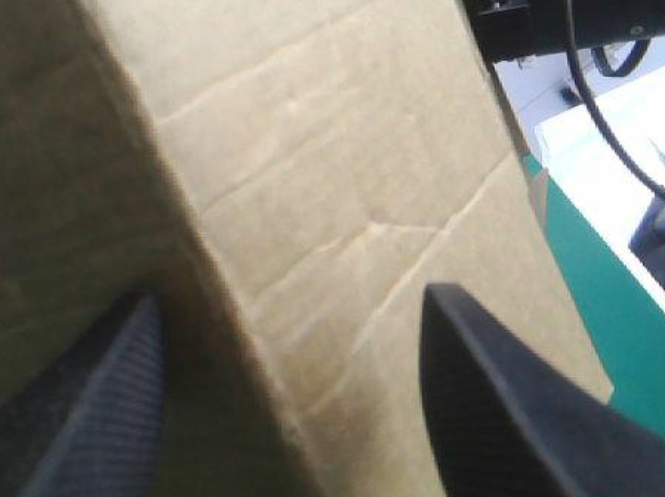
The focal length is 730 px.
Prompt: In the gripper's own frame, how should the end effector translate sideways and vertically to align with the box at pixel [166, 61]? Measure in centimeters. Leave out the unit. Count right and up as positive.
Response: (-2.0, 4.4)

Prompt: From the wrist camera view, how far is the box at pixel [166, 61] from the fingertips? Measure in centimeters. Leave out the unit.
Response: 4.9

